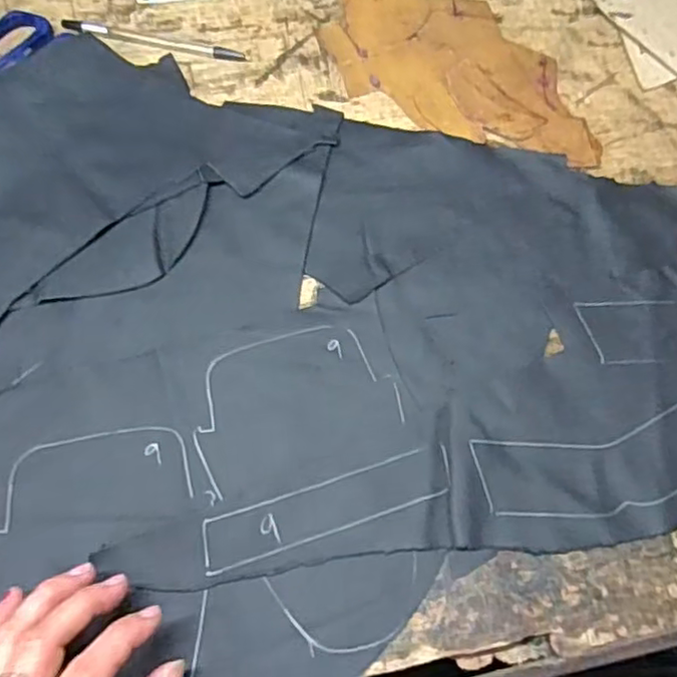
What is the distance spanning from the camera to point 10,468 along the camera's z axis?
1.150 ft

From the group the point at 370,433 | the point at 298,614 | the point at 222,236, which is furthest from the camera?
the point at 222,236

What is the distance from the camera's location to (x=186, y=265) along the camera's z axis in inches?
15.72

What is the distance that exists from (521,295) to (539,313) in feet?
0.051

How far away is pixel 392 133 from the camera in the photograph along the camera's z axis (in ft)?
1.441

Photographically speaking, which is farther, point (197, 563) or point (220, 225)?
point (220, 225)

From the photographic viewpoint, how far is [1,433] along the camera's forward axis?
357 millimetres

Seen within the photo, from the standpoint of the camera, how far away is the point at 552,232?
0.412 metres

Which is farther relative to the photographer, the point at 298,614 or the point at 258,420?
the point at 258,420

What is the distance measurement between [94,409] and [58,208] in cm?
13.0

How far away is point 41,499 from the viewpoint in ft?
1.133

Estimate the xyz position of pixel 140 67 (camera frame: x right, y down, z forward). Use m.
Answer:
(-0.141, -0.193, 0.461)

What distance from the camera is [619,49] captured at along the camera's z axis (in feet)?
1.554

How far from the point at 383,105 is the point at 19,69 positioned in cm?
25.1

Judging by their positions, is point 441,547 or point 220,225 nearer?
point 441,547

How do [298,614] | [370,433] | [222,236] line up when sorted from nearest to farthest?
[298,614] → [370,433] → [222,236]

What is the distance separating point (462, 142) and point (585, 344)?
15.9 centimetres

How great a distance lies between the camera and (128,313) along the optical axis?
0.387 meters

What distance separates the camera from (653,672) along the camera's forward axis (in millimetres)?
411

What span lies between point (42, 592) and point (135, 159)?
26.2 centimetres

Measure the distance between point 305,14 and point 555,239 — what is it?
0.255m

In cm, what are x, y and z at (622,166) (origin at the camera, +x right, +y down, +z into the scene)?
(19.3, -11.6, 43.3)

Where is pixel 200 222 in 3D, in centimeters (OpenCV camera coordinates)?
(-8.7, -7.4, 41.0)
